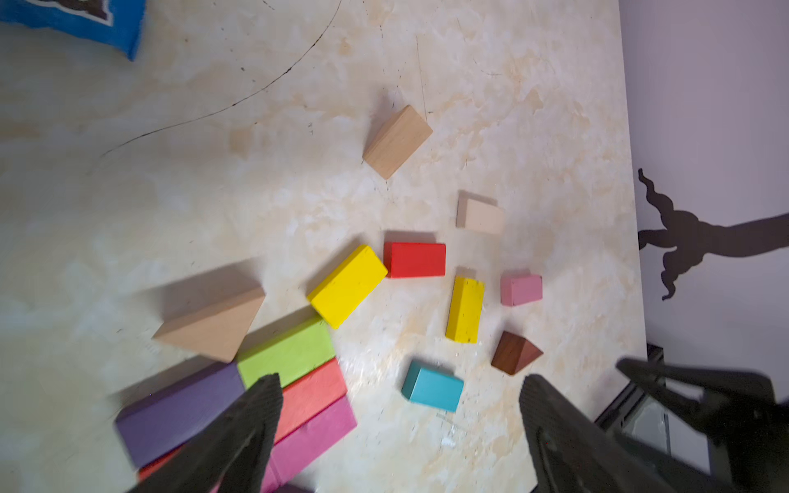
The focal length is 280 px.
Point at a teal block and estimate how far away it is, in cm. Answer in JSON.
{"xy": [434, 389], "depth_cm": 25.7}
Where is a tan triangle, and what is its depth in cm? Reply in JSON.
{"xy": [209, 331], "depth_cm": 15.6}
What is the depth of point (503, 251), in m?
0.33
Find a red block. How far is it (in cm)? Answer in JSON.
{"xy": [409, 259], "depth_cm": 24.4}
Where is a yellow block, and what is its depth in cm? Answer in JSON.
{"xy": [343, 290], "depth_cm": 21.3}
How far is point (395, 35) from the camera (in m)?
0.25
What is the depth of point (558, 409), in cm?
7.6
